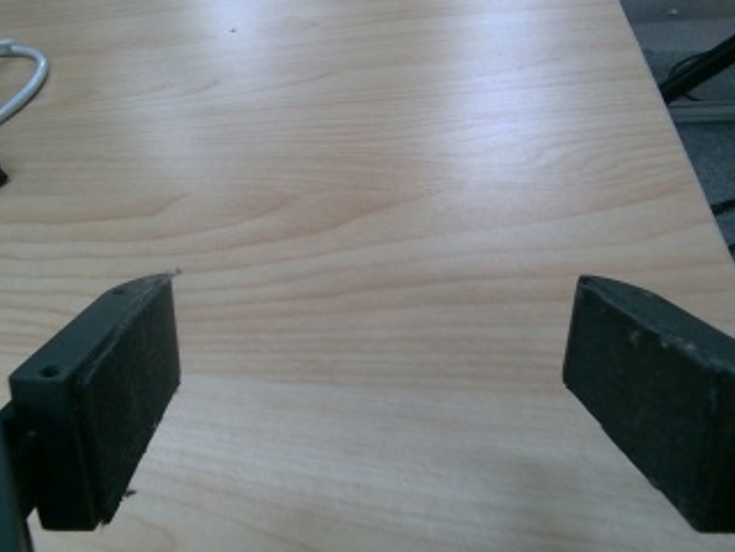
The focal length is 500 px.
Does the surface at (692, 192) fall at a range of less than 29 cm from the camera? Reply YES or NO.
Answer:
YES
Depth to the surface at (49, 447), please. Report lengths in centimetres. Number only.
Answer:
6.3
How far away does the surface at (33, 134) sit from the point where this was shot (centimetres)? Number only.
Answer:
26.5
